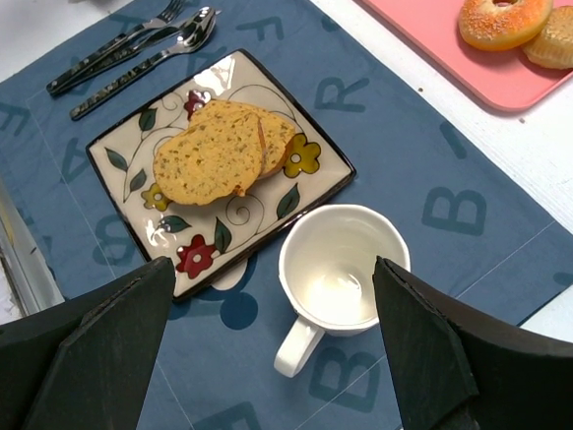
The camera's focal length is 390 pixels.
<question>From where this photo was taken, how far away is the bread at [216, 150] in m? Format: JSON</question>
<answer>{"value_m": 0.353}</answer>
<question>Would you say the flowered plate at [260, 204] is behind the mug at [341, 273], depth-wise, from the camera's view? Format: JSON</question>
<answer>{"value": true}</answer>
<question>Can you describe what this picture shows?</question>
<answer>A gripper is over a table with a blue lettered mat, a white mug, a floral square plate with bread slices, some cutlery, and a pink tray with baked goods.</answer>
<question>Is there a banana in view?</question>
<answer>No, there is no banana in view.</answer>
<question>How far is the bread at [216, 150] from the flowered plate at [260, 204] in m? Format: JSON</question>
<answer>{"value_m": 0.067}</answer>
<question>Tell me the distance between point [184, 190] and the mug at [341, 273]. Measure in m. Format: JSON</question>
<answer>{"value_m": 0.162}</answer>
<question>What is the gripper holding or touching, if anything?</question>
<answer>It doesn't appear to be holding anything, though the white mug is right by its right finger.</answer>
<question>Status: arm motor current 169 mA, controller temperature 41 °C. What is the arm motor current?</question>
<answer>169 mA</answer>
